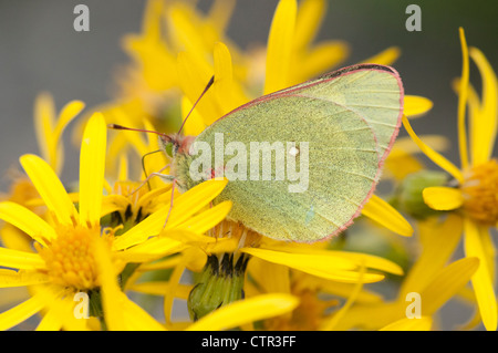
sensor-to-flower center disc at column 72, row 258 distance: 10.5 centimeters
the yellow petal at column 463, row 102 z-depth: 12.1 centimeters
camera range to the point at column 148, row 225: 10.8 centimeters
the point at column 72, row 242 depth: 10.8 centimeters
